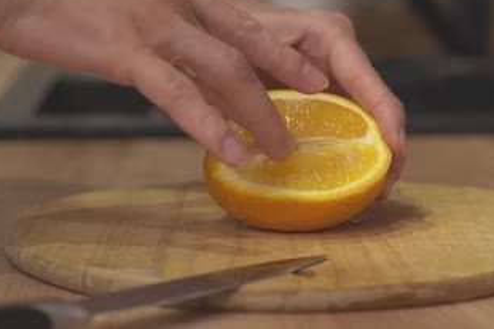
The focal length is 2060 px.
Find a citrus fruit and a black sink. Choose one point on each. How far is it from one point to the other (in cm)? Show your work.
Citrus fruit: pixel (309, 171), depth: about 90.0 cm
Black sink: pixel (405, 75), depth: about 147.9 cm
Difference across the image: about 5.6 cm
Depth difference = 147.9 - 90.0 = 57.9 cm
Total distance = sqrt(difference across the image^2 + depth difference^2) = sqrt(5.6^2 + 57.9^2) = 58.2 cm
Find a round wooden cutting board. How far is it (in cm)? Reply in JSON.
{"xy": [356, 251], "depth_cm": 85.2}
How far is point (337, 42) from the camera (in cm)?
97.5
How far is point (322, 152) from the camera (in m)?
0.914
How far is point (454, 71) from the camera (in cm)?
150.9
